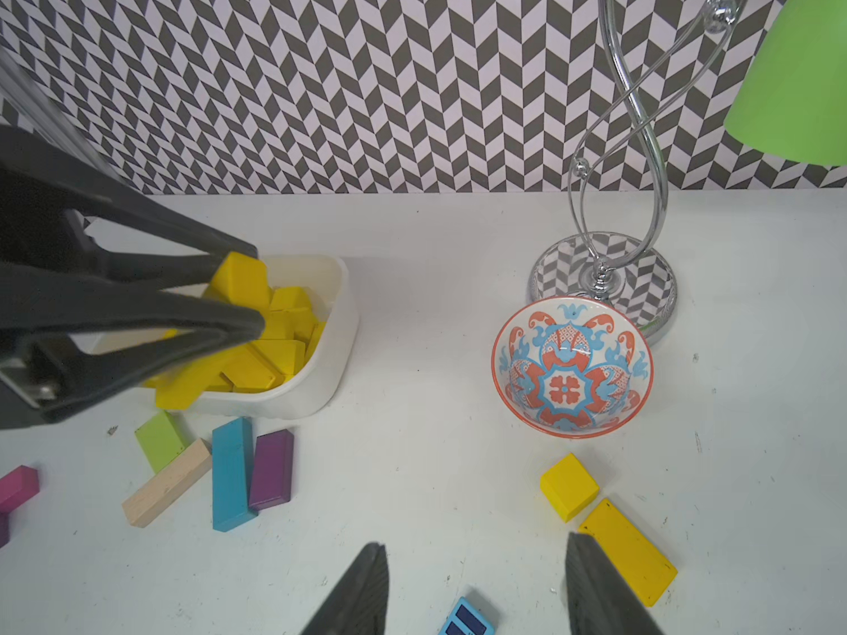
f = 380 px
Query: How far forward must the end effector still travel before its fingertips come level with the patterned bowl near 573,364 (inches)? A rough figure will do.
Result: Roughly 9in.
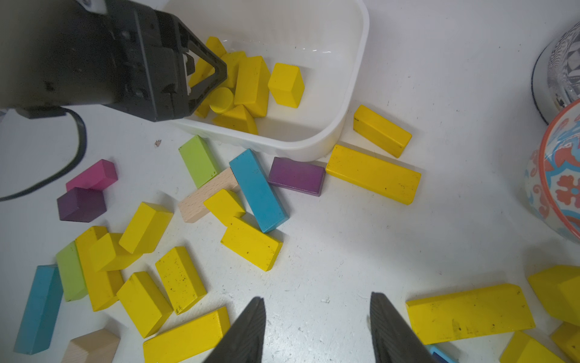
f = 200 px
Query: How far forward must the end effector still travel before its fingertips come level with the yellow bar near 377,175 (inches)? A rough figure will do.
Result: Roughly 5in.
